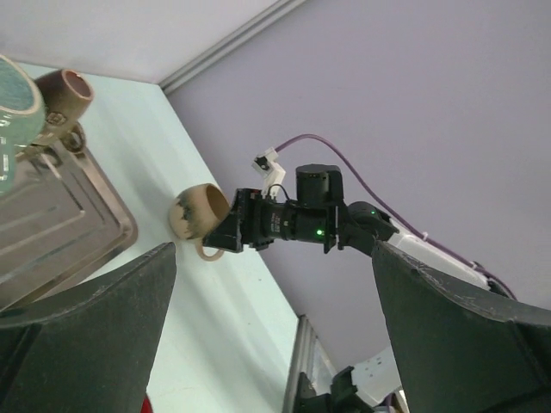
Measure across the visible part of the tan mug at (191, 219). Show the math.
Actual span ≈ 8.5 cm
Opposite edges: (169, 216), (217, 223)
Apparent span = √((217 − 169)² + (223 − 216)²) = 49 px
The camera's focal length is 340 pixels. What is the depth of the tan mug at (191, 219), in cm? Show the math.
Distance from the camera = focal length × actual span ÷ apparent span = 340 × 8.5 ÷ 49 = 59.0 cm
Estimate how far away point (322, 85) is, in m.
0.80
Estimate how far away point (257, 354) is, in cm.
64.9
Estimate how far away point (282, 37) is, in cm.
78.5
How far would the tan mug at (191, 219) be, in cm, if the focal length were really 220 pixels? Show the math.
Distance from the camera = focal length × actual span ÷ apparent span = 220 × 8.5 ÷ 49 = 38.2 cm
